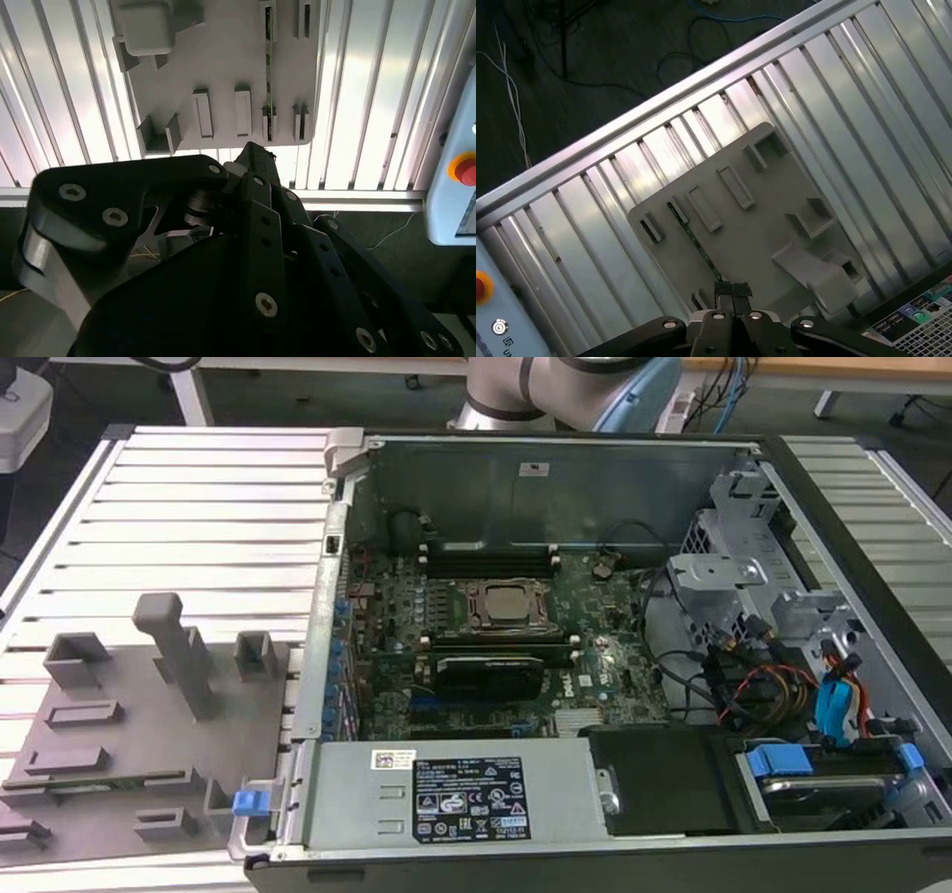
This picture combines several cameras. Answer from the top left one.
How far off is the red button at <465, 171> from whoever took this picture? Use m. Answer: 0.315 meters.
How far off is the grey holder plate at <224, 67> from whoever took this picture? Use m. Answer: 0.319 meters.
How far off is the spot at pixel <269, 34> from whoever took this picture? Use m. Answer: 0.280 meters.
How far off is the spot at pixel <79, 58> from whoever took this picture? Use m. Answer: 0.329 meters.
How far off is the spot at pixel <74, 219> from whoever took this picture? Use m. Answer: 0.069 meters.
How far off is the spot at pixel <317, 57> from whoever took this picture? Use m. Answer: 0.316 meters.
